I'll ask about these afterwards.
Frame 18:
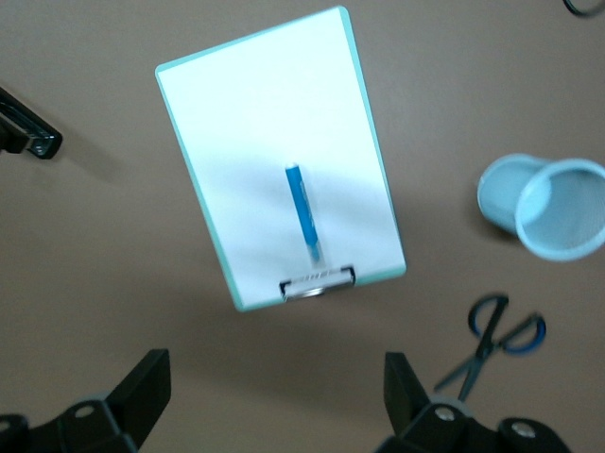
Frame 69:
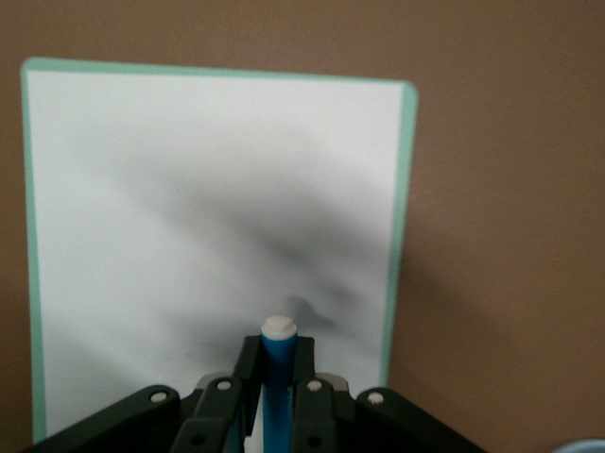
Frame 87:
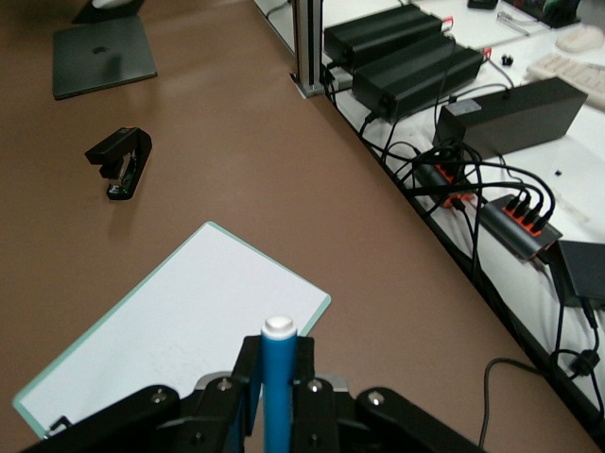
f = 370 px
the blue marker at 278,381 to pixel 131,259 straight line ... 0.426 metres.
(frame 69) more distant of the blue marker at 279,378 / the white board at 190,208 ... The white board.
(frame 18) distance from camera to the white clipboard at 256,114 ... 0.413 metres.
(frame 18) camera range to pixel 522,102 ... 0.394 metres.
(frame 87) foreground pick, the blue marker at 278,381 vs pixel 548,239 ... The blue marker at 278,381.
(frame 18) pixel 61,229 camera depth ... 0.464 metres.
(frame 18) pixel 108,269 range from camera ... 0.474 metres.
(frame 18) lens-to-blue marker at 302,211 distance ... 0.425 metres.
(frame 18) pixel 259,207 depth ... 0.439 metres.
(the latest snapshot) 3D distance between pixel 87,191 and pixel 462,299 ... 0.588 metres.
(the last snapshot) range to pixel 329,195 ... 0.571 metres.
